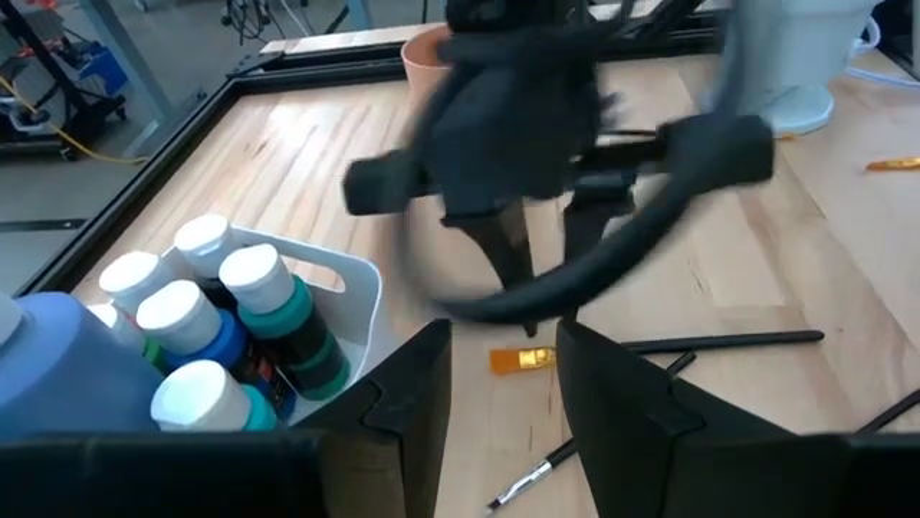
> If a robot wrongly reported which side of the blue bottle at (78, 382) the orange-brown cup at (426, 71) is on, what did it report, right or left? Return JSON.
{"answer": "left"}
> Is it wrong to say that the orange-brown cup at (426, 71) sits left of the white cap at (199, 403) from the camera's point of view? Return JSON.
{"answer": "yes"}
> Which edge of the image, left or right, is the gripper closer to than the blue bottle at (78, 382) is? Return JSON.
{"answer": "right"}
